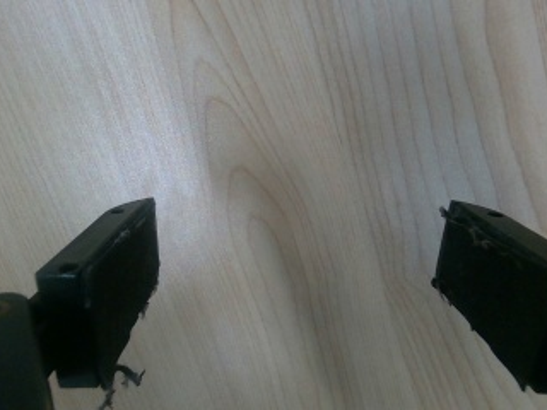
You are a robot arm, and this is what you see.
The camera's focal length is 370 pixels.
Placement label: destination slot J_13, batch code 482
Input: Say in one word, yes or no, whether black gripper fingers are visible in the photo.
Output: Yes
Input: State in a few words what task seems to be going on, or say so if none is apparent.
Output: None apparent; the gripper is empty
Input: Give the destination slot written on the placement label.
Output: J_13
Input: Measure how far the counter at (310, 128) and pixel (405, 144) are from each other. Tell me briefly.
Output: I get 4.0 cm.
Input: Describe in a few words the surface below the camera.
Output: Light wood-grain surface
